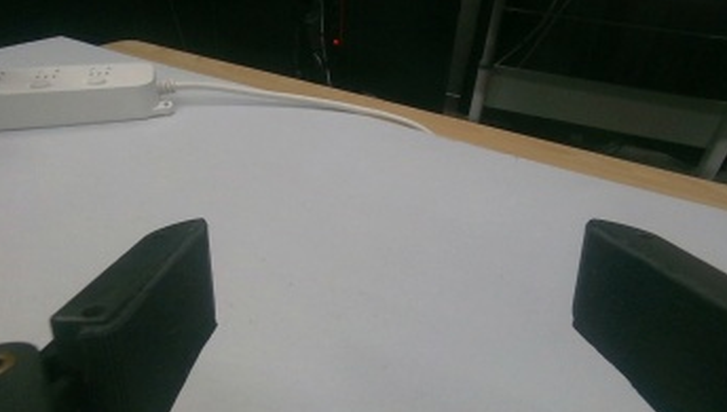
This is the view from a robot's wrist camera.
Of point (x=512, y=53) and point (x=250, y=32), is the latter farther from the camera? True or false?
false

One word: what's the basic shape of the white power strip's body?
Rectangular

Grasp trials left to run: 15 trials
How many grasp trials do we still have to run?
There are 15 trials left to run.

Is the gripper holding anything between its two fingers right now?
No, there's nothing between the fingers.

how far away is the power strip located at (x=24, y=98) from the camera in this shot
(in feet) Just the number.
1.2

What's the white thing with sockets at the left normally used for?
Powering several electrical devices

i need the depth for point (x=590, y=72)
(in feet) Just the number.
6.0

